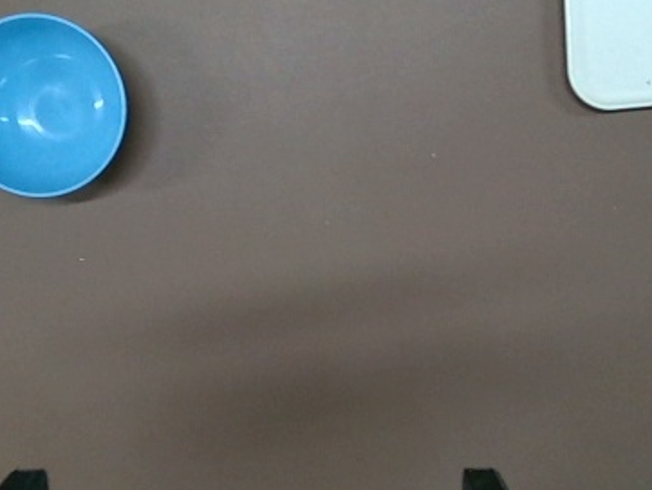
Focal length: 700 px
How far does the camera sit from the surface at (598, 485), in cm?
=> 60.9 cm
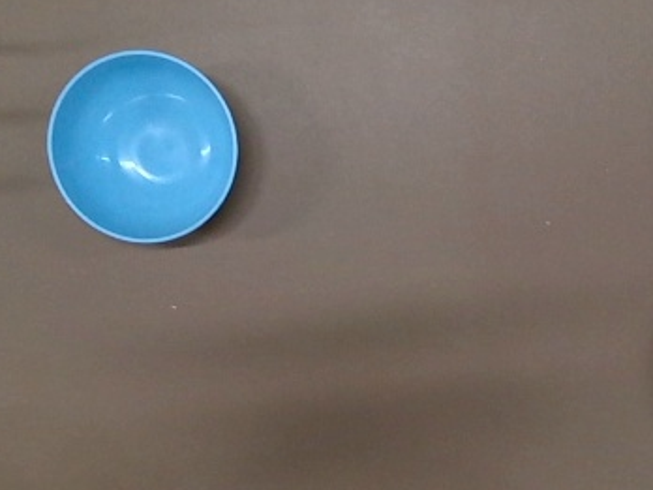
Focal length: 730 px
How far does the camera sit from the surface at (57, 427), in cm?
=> 60.2 cm
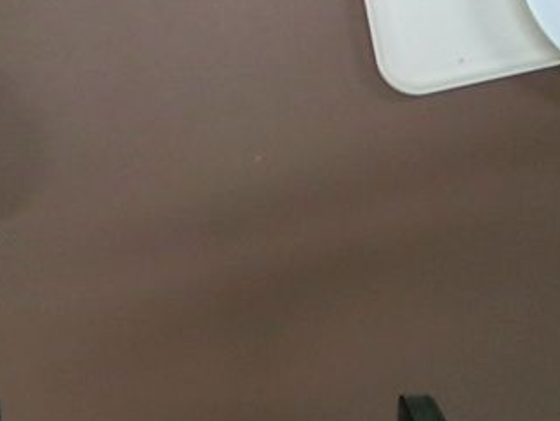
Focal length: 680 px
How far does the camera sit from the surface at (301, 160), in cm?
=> 55.0 cm
